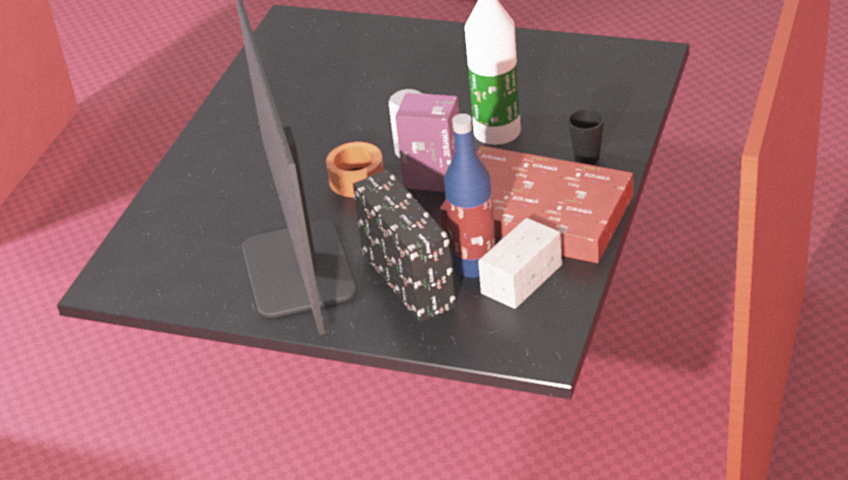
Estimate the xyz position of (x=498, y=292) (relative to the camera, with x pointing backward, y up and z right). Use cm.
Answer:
(-259.7, -8.7, 12.3)

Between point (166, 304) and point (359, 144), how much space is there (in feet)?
1.595

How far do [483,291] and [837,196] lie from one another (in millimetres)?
1404

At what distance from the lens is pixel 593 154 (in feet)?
9.374

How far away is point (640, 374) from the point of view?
3.308 meters

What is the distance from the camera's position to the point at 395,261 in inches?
101.62

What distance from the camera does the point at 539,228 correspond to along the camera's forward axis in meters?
2.632

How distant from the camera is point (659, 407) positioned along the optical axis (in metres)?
3.230

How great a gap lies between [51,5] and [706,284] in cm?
228.5

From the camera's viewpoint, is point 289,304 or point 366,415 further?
point 366,415

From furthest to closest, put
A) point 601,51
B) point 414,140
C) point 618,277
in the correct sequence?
point 618,277 > point 601,51 > point 414,140

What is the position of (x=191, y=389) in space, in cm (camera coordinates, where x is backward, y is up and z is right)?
(-339.5, -32.3, -50.3)

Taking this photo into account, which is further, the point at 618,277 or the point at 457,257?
the point at 618,277

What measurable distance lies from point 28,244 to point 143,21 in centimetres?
102.0

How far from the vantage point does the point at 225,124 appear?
3.080 metres

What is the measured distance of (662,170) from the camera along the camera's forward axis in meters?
3.840

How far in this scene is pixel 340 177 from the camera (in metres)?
2.844
